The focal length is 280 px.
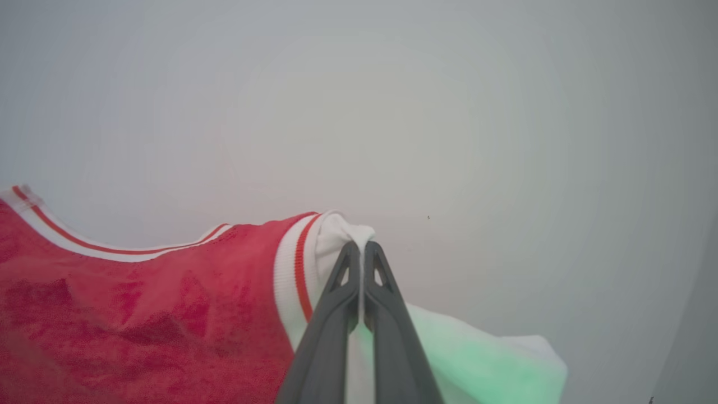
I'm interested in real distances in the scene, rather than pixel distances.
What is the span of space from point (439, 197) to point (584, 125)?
15.5cm

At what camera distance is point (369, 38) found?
28.5 cm

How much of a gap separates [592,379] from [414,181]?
0.792ft

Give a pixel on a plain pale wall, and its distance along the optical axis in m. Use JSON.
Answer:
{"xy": [392, 112], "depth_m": 0.290}

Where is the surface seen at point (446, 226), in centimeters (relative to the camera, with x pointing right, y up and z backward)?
(9.2, -2.7, -28.5)

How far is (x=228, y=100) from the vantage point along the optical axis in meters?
0.307

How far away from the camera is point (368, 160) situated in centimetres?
29.5

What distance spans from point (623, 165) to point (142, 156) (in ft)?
1.697

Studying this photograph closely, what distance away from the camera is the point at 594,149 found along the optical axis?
0.261m

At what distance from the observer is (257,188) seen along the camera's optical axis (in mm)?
312

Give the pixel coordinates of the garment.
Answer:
[139, 314]

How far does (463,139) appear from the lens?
11.13 inches

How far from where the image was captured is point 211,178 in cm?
31.3

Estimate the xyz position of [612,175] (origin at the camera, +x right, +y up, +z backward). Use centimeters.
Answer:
(25.0, 2.4, -26.2)

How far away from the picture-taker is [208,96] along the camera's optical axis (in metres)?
0.307

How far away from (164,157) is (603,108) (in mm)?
469
